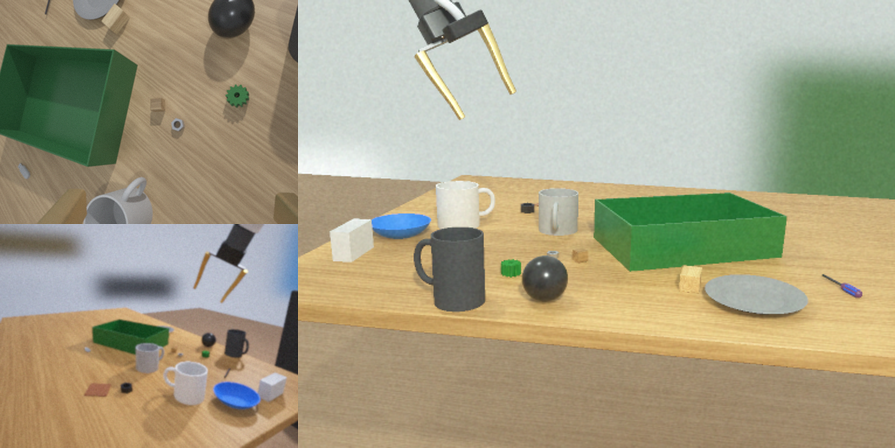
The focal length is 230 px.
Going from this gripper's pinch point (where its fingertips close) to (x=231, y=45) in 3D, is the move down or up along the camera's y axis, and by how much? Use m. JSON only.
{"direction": "up", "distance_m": 0.153}

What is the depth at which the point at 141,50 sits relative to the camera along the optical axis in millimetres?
448

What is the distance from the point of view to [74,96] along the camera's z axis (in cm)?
50.7

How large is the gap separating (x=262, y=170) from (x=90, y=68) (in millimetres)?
379

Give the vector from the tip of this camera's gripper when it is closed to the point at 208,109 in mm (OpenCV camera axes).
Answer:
(83, -49, 264)

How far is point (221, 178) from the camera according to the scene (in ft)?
1.146

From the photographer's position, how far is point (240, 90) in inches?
13.24

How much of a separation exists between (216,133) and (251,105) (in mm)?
68

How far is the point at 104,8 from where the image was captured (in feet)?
1.614

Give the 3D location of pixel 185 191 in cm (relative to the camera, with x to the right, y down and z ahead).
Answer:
(6.0, 12.9, 37.1)

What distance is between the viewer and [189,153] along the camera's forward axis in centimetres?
37.6

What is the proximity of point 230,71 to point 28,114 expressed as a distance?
48.1 cm

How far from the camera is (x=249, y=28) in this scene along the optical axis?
1.188ft

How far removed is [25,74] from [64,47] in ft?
0.656

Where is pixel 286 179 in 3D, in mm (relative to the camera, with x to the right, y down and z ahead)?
(189, 92, 312)

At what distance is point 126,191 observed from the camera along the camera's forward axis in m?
0.340

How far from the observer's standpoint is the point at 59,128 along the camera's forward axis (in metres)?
0.513

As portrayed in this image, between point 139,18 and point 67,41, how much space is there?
0.641 feet

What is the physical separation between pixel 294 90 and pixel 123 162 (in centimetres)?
30.5

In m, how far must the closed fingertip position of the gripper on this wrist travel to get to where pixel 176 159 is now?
0.281

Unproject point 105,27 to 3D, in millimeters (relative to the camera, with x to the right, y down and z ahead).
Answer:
(-94, -183, 498)
